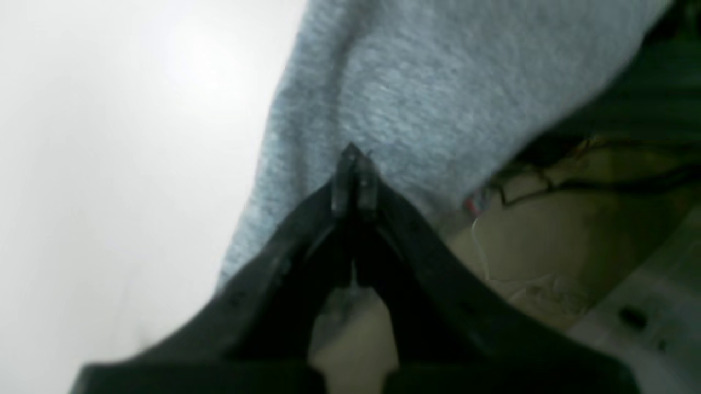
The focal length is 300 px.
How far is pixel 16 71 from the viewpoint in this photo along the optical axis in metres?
0.087

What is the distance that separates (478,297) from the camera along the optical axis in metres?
0.060

